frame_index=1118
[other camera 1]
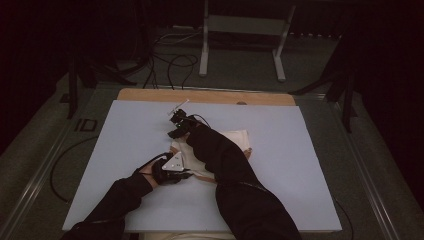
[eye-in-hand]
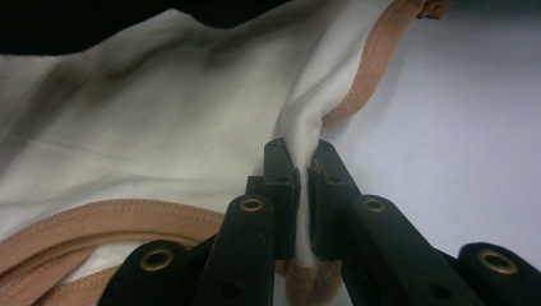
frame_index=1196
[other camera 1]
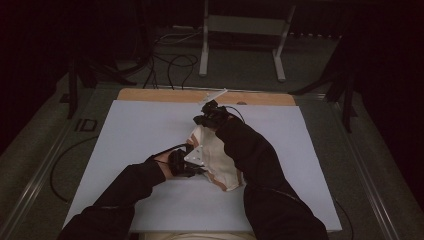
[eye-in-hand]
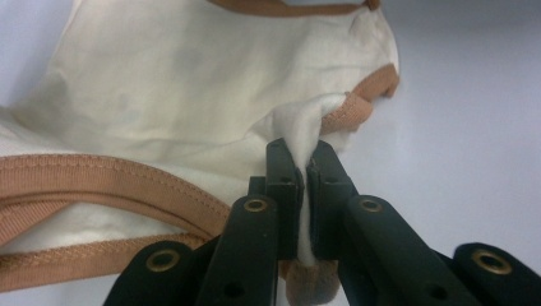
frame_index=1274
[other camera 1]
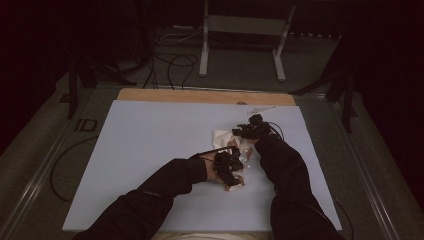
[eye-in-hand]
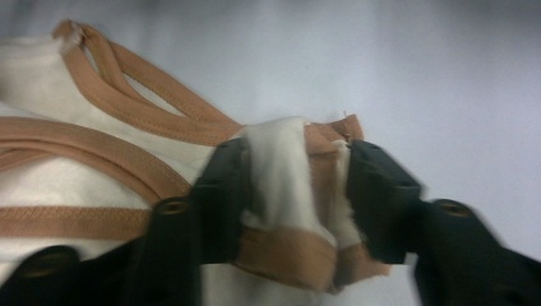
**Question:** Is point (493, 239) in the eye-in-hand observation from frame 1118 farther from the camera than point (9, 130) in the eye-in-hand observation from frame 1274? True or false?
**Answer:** false

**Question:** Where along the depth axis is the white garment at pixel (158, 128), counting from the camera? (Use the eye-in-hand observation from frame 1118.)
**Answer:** 117 mm

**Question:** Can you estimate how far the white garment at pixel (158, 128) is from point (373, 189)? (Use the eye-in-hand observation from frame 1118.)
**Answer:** 90 mm

